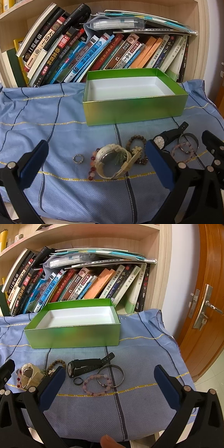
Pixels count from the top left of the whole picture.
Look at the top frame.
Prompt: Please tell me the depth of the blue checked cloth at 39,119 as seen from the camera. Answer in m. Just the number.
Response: 0.315

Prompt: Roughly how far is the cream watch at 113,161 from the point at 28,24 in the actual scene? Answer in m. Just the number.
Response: 0.727

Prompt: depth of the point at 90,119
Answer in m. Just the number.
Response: 0.280

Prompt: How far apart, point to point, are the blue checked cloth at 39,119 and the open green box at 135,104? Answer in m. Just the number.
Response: 0.284

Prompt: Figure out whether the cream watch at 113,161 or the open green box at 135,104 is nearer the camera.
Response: cream watch

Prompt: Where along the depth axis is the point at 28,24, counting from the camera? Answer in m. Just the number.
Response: 0.373

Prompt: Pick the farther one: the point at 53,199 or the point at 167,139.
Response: point at 167,139

